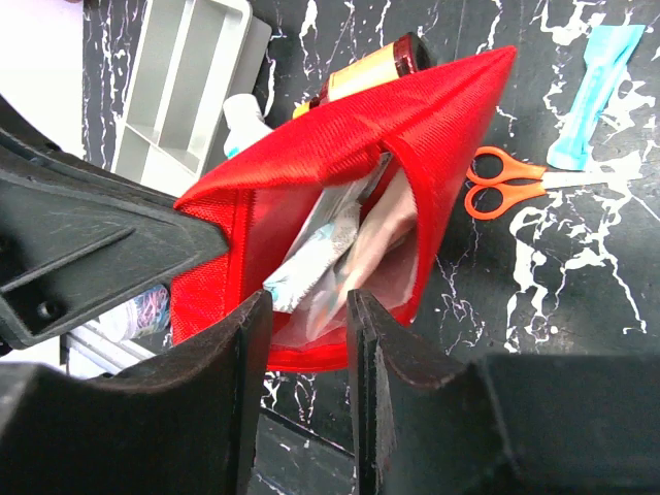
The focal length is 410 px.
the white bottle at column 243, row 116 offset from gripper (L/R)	left by 2.3 inches
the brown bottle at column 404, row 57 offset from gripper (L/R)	right by 2.1 inches
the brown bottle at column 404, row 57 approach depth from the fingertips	6.0 inches
